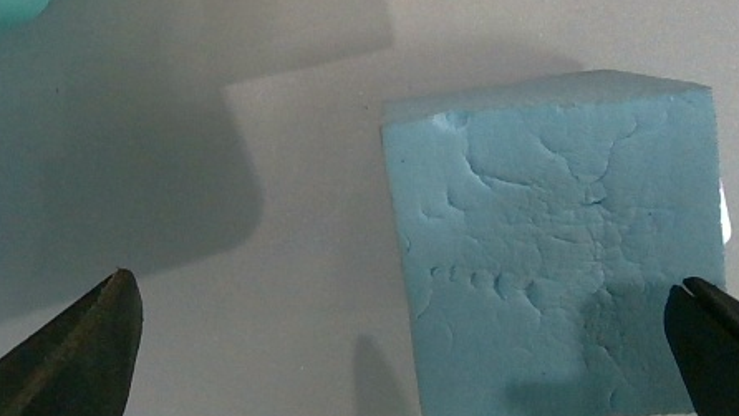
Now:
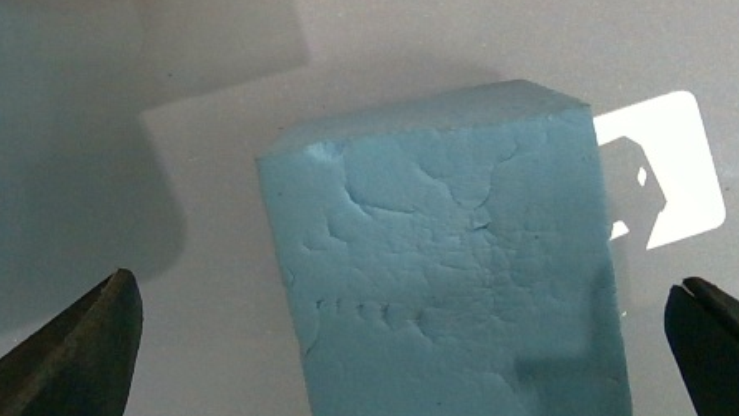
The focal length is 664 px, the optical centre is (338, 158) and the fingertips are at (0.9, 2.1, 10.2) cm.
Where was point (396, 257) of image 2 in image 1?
[511, 228]
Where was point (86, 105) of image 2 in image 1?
[171, 76]
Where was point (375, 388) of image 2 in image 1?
[482, 356]
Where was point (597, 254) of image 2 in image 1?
[708, 233]
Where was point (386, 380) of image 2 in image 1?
[493, 348]
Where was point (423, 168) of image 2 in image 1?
[544, 142]
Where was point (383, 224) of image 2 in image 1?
[501, 195]
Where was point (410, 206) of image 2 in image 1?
[528, 178]
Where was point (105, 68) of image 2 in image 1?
[191, 41]
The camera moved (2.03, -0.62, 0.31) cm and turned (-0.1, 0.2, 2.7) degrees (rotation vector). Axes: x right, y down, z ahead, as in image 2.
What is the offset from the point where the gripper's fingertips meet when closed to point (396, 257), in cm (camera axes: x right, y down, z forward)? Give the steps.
In image 1: (511, 228)
Lens distortion: small
With the camera's turn undone = (511, 228) rotated by (0.1, -0.2, -2.7) degrees = (512, 219)
Shift in x = 512 − 396 = 116 px
Pixels from centre = 512 − 338 = 174 px
Depth = (focal length × move right − pixels from centre × move ahead) ÷ shift = (664 × 2.03 − 174 × 0.31) ÷ 116 = (1347.92 − 53.94) ÷ 116 = 1293.98 ÷ 116 = 11.2 cm
Right of the camera = (x − centre x) × depth ÷ focal length = (396 − 338) × 11.2 ÷ 664 = 1.0 cm
Down from the camera = (y − centre y) × depth ÷ focal length = (257 − 158) × 11.2 ÷ 664 = 1.7 cm
From the fingertips = (right, down, depth) − fingertips = (1.0, 1.7, 11.2) − (0.9, 2.1, 10.2) = (0.1, -0.4, 1.0) cm
If I closed now, would that point be between the fingertips? maybe
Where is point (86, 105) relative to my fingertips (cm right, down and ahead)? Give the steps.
In image 1: (171, 76)
Lens distortion: small
With the camera's turn undone = (171, 76) rotated by (0.1, -0.2, -2.7) degrees = (165, 83)
Shift in x = 165 − 86 = 79 px
Pixels from centre = 165 − 338 = -173 px
Depth = (focal length × move right − pixels from centre × move ahead) ÷ shift = (664 × 2.03 − (-173) × 0.31) ÷ 79 = (1347.92 − (-53.63)) ÷ 79 = 1401.55 ÷ 79 = 17.7 cm
Right of the camera = (x − centre x) × depth ÷ focal length = (86 − 338) × 17.7 ÷ 664 = -6.7 cm
Down from the camera = (y − centre y) × depth ÷ focal length = (105 − 158) × 17.7 ÷ 664 = -1.4 cm
From the fingertips = (right, down, depth) − fingertips = (-6.7, -1.4, 17.7) − (0.9, 2.1, 10.2) = (-7.6, -3.5, 7.5) cm
If I closed now, would that point be between the fingertips? no
